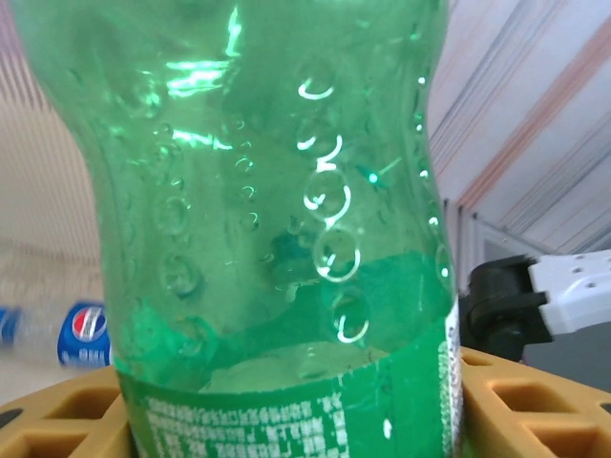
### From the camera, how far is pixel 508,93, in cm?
In camera coordinates, pixel 508,93 has a depth of 55.2 cm.

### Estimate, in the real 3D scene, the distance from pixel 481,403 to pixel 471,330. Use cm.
The straight-line distance between pixel 481,403 and pixel 471,330 is 36.9 cm.

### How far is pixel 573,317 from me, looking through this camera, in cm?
Pixel 573,317 is at a depth of 33.8 cm.

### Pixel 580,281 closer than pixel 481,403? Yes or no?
no

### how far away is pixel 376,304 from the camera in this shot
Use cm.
The distance between the lens and pixel 376,304 is 5.5 cm.

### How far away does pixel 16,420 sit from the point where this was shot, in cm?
Seen from the camera, pixel 16,420 lies at a depth of 6.0 cm.

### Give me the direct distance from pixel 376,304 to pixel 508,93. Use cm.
Between pixel 376,304 and pixel 508,93, the distance is 61.7 cm.

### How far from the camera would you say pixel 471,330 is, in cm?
The distance between the lens and pixel 471,330 is 39.0 cm.

